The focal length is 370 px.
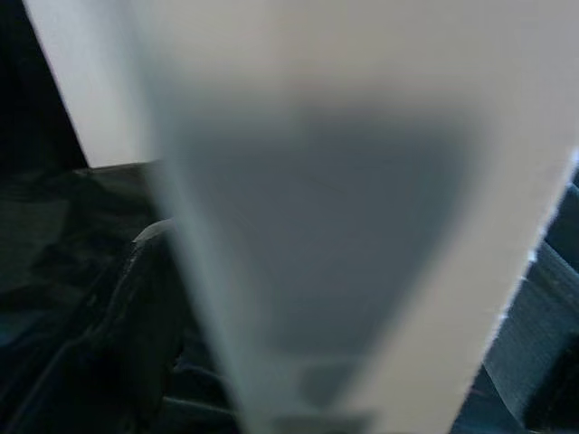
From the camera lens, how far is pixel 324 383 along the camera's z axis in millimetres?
71

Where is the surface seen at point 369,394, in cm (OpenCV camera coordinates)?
(1.5, 3.5, 7.3)

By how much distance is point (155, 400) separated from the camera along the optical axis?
0.069 meters

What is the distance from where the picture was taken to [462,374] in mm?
73

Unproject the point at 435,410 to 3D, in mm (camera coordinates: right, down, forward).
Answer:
(29, 39, 75)

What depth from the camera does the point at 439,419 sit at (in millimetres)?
76

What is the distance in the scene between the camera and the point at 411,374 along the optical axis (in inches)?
2.77

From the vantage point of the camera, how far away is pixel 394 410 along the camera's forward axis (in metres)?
0.075

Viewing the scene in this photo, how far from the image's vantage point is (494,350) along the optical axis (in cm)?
7.3

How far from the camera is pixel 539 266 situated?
0.216 feet

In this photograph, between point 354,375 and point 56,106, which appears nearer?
point 354,375

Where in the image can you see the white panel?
[316, 227]

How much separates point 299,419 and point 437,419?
2.8 centimetres

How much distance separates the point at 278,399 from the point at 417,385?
2.8 centimetres

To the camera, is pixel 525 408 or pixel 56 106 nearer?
pixel 525 408
